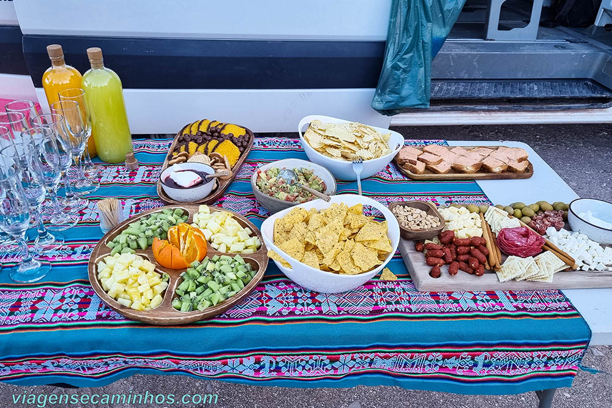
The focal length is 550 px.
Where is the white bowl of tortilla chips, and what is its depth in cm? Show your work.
Location: (333, 240)
Edges: (266, 245), (398, 239)
Apparent size = √((398 − 266)² + (245 − 239)²) = 132 px
Physical size ≈ 23.6 cm
Distance from the camera = focal length × physical size ÷ apparent size = 550 × 23.6 ÷ 132 = 98.3 cm
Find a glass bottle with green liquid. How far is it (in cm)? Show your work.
Location: (106, 109)
Edges: (93, 47), (117, 162)
Apparent size = √((117 − 93)² + (162 − 47)²) = 117 px
Physical size ≈ 27.4 cm
Distance from the camera = focal length × physical size ÷ apparent size = 550 × 27.4 ÷ 117 = 128.8 cm
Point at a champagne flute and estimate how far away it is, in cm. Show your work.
Location: (49, 183)
Edges: (42, 127), (54, 248)
Apparent size = √((54 − 42)² + (248 − 127)²) = 122 px
Physical size ≈ 23.5 cm
Distance from the camera = focal length × physical size ÷ apparent size = 550 × 23.5 ÷ 122 = 105.9 cm
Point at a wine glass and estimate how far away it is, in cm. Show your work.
Location: (65, 163)
Edges: (54, 113), (68, 227)
Apparent size = √((68 − 54)² + (227 − 113)²) = 115 px
Physical size ≈ 23.7 cm
Distance from the camera = focal length × physical size ÷ apparent size = 550 × 23.7 ÷ 115 = 113.3 cm
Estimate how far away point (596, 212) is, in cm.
115.0
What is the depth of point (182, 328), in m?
0.928
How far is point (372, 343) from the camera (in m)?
0.932
